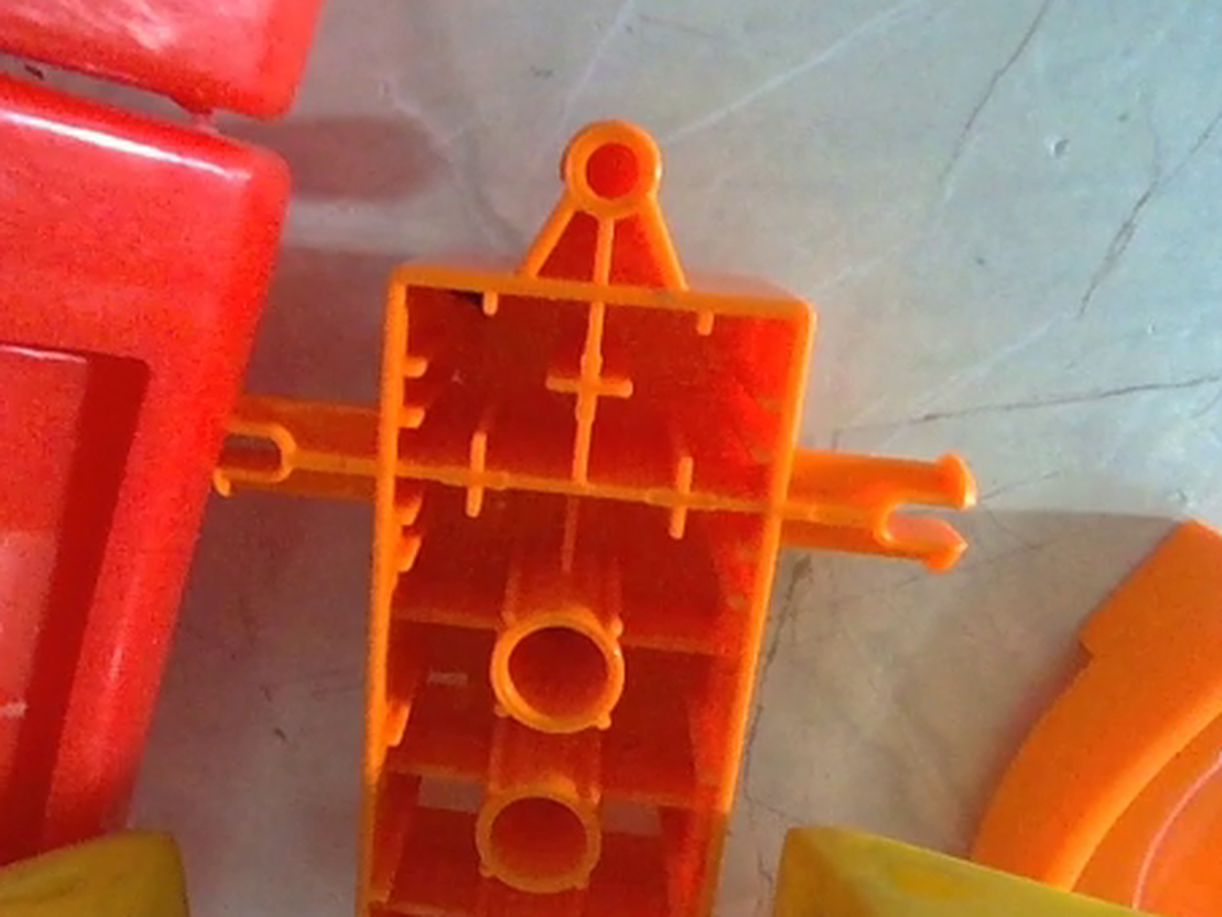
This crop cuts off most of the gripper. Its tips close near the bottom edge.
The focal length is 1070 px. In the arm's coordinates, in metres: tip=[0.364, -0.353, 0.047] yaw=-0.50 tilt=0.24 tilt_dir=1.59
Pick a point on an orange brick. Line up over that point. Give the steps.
Orange brick: pixel (579, 699)
Spot straight below the gripper: (479, 874)
Error right in the image ≈ 0.009 m
Error up in the image ≈ 0.017 m
Image right, in the arm's axes = (cos(yaw), sin(yaw)) = (cos(-0.50), sin(-0.50)) = (0.878, -0.479)
Image up, in the arm's axes = (-sin(yaw), cos(yaw)) = (0.479, 0.878)
Move = error right * image right + error up * image up = 0.009 * (0.878, -0.479) + 0.017 * (0.479, 0.878) = (0.016, 0.011) m
New position = tip + move = (0.364, -0.353) + (0.016, 0.011) = (0.380, -0.342) m
Length of the move = sqrt(0.016^2 + 0.011^2) = 0.019 m
Already lined up (within 0.02 m)? 0.019 < 0.02, so yes
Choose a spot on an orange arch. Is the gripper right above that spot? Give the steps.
Orange arch: pixel (1215, 729)
Spot straight below the gripper: (479, 874)
Error right in the image ≈ 0.069 m
Error up in the image ≈ 0.009 m
Image right, in the arm's axes = (cos(yaw), sin(yaw)) = (cos(-0.50), sin(-0.50)) = (0.878, -0.479)
Image up, in the arm's axes = (-sin(yaw), cos(yaw)) = (0.479, 0.878)
Move = error right * image right + error up * image up = 0.069 * (0.878, -0.479) + 0.009 * (0.479, 0.878) = (0.065, -0.025) m
New position = tip + move = (0.364, -0.353) + (0.065, -0.025) = (0.429, -0.378) m
Length of the move = sqrt(0.065^2 + (-0.025)^2) = 0.070 m
Lined up (within 0.02 m)? 0.070 >= 0.02, so no
